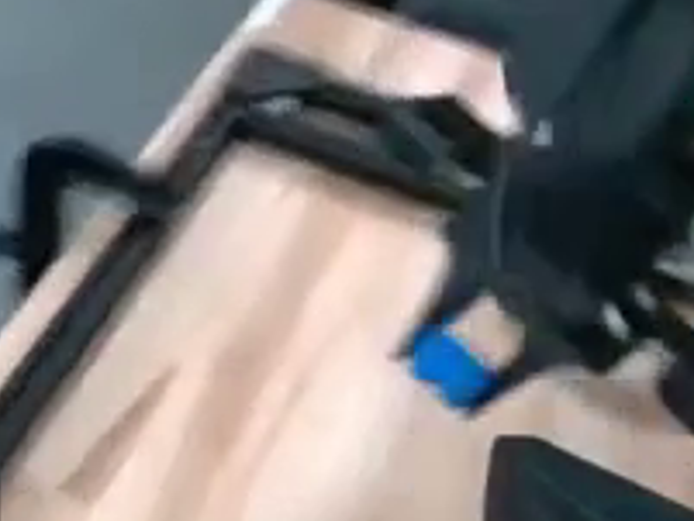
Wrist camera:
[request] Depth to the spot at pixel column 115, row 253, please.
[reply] 0.632 m
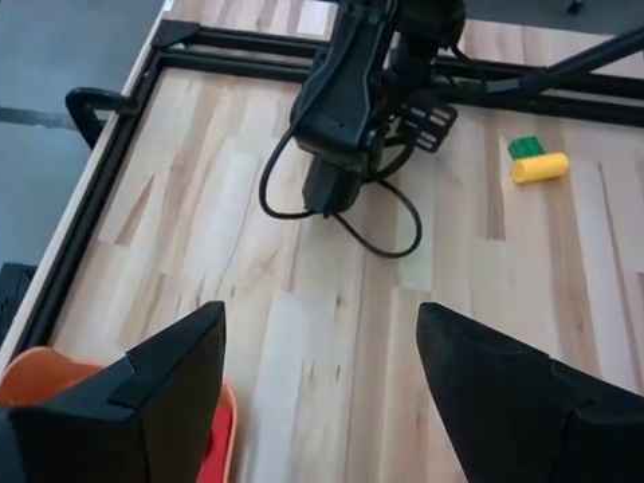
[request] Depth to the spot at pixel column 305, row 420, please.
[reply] 0.429 m
